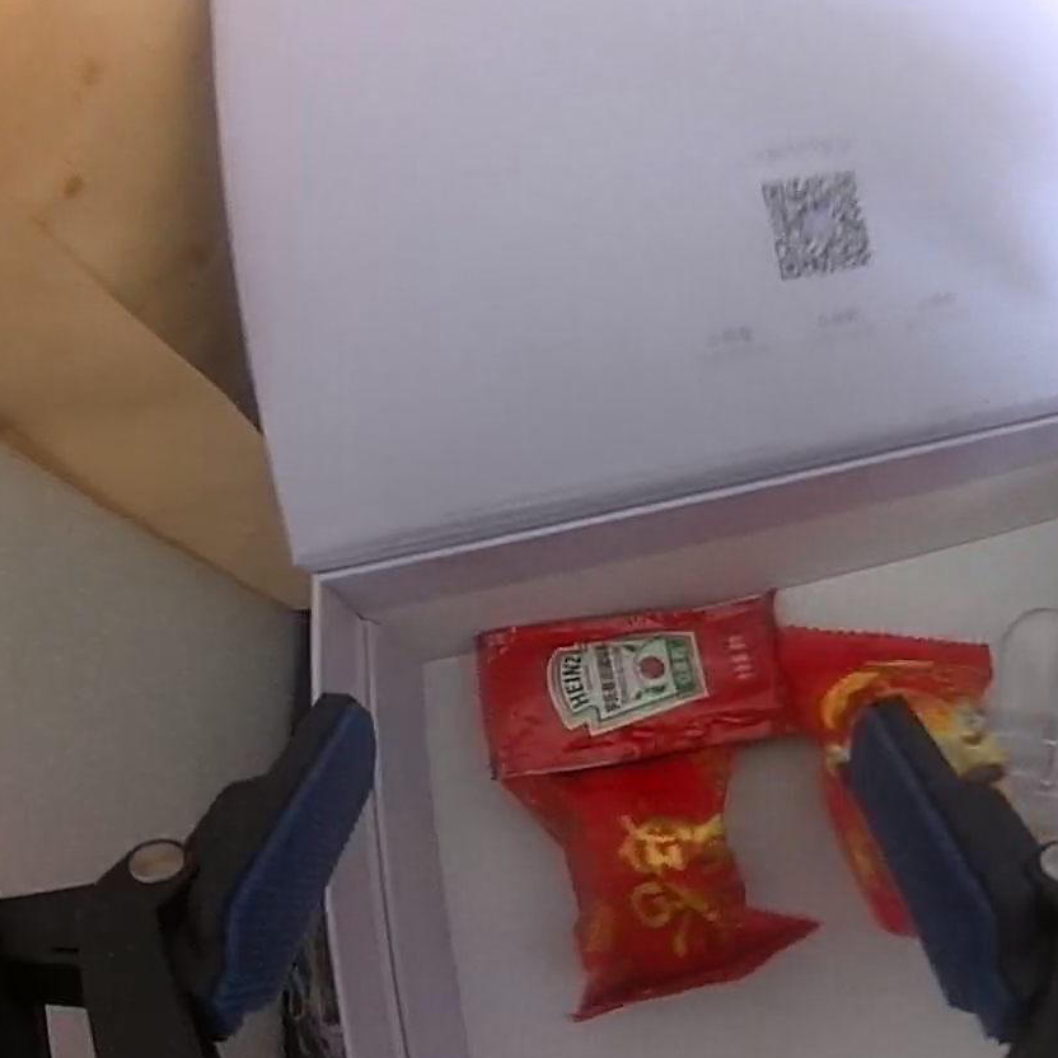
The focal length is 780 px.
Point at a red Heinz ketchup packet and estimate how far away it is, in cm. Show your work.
Position in the image: (640, 683)
Opposite edges: (482, 706), (780, 669)
Span in the image = sqrt((780 - 482)^2 + (706 - 669)^2) = 300 px
Actual span ≈ 6.8 cm
Depth = focal length * actual span / span in the image = 780 * 6.8 / 300 = 17.7 cm
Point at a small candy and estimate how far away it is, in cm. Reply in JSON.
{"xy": [668, 918], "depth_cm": 13.5}
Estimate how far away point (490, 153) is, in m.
0.136
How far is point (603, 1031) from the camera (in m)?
0.145
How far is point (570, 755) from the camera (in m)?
0.159
